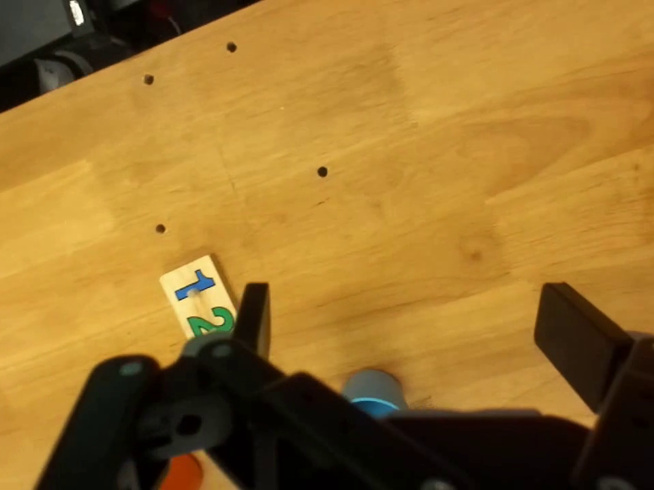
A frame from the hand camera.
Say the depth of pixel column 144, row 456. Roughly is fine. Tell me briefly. Depth: 97 mm.
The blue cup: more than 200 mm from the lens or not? yes
